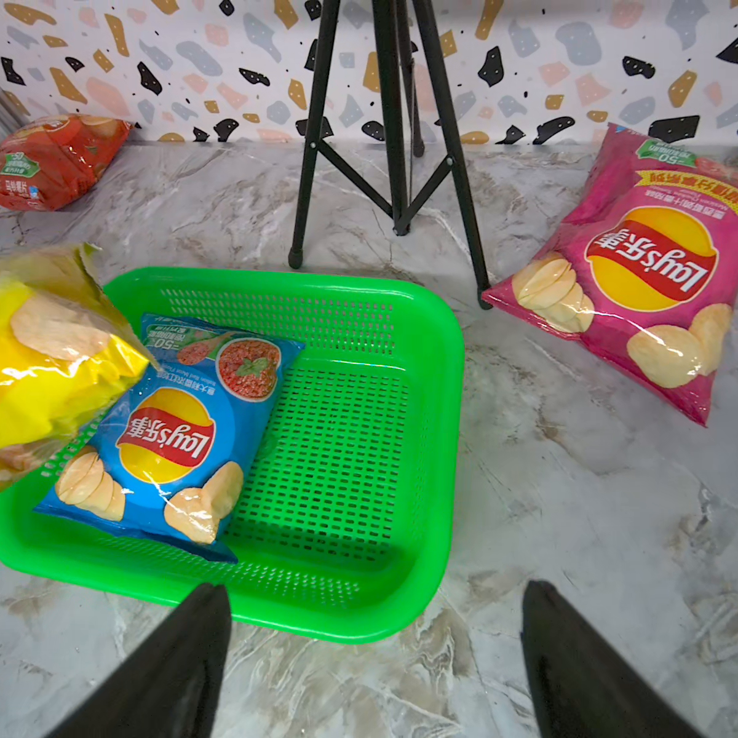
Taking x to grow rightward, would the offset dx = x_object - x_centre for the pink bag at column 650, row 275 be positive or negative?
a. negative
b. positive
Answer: b. positive
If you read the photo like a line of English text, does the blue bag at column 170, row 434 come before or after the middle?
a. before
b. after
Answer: a. before
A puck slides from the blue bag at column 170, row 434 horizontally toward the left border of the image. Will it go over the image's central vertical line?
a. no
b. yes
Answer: a. no
